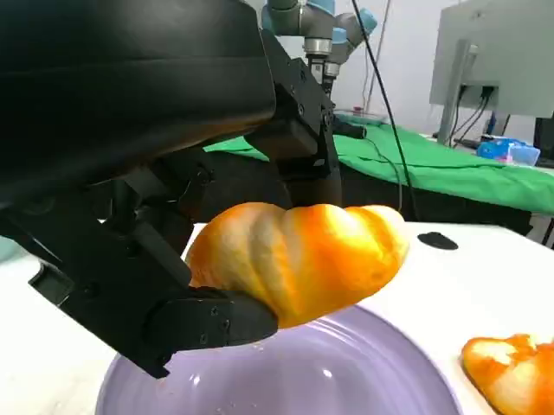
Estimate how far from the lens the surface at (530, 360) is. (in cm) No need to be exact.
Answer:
It's 22 centimeters away.
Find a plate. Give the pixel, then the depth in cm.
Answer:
(346, 371), 23 centimeters
